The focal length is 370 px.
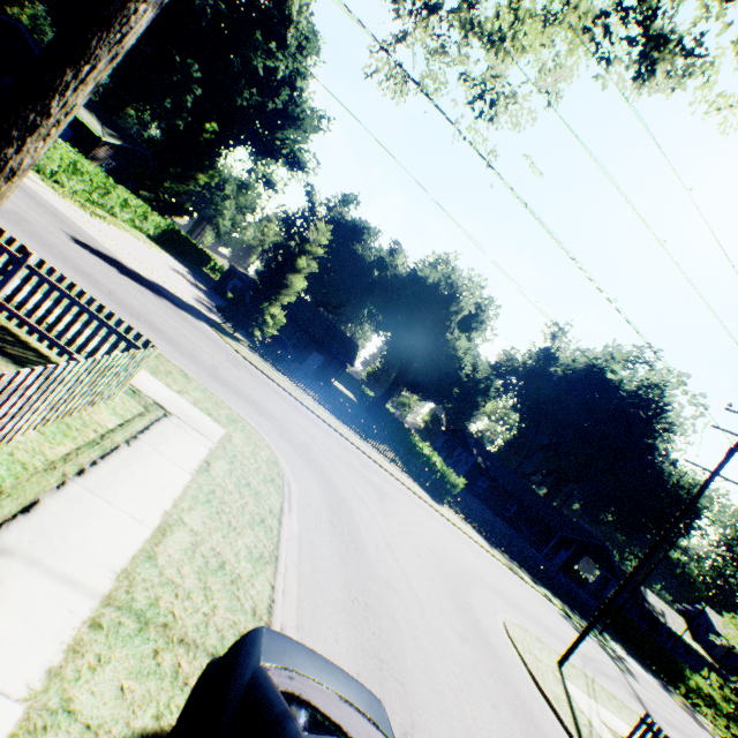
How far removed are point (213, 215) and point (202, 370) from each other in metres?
77.1

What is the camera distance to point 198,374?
1193 cm

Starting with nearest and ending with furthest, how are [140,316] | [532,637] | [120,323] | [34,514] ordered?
[34,514], [120,323], [140,316], [532,637]

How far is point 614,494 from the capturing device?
6456 cm

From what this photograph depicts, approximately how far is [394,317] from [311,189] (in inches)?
1170

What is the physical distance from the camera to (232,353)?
18.5m

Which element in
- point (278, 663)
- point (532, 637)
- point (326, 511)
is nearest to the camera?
point (278, 663)

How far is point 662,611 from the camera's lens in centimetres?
5069

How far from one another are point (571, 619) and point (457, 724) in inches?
994

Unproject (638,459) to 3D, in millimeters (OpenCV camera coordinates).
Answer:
(39928, 13423, 54719)

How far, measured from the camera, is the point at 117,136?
112 feet

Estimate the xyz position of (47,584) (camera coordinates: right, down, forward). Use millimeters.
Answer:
(-2905, 1945, 3338)

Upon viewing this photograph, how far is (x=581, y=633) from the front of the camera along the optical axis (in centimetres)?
1314

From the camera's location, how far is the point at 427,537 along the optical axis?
50.0ft

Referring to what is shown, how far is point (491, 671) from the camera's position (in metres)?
8.84

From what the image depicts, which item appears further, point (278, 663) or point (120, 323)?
point (120, 323)

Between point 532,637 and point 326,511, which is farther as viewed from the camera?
point 532,637

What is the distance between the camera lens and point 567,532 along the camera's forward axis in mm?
39219

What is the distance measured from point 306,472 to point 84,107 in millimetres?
38591

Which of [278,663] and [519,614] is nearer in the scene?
[278,663]

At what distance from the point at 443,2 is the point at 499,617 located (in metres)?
17.9

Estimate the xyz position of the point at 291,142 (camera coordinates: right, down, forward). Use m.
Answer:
(-9.74, -28.34, 46.16)

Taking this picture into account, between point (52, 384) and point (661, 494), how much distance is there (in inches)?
3057
